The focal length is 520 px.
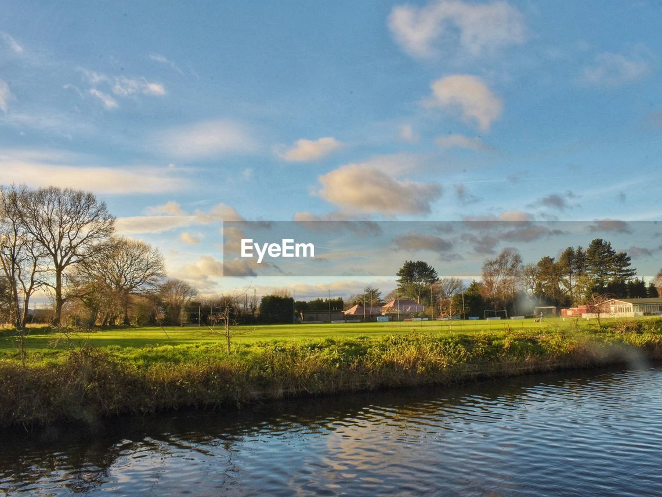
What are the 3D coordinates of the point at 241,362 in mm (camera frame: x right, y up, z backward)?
(-2887, -3693, -16677)

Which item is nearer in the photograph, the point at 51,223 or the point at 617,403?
the point at 617,403

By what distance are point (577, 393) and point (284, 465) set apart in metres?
11.6

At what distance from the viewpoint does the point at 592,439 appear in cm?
1121

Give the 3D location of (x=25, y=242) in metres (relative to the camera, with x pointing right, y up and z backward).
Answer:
(-25.01, 0.44, -42.41)

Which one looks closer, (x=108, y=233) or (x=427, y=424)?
(x=427, y=424)

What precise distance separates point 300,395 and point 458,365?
6.76 m

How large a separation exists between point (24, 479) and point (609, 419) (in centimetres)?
1324

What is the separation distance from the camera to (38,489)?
29.2 feet

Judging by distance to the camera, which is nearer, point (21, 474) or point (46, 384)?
point (21, 474)

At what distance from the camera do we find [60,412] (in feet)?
44.3

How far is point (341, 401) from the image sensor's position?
1657cm

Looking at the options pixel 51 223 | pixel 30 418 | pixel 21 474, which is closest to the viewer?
pixel 21 474

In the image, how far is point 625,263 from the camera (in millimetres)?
78726

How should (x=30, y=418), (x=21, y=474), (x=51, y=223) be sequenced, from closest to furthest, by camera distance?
(x=21, y=474) < (x=30, y=418) < (x=51, y=223)

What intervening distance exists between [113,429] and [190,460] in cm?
385

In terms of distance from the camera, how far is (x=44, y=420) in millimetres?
13249

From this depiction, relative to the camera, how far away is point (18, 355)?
664 inches

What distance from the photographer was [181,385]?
15.1 metres

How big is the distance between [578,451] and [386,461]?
394cm

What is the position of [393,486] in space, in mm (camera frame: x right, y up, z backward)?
(1047, -3977, -8585)

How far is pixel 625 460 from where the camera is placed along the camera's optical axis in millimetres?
9731

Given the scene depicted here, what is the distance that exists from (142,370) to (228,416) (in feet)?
9.99
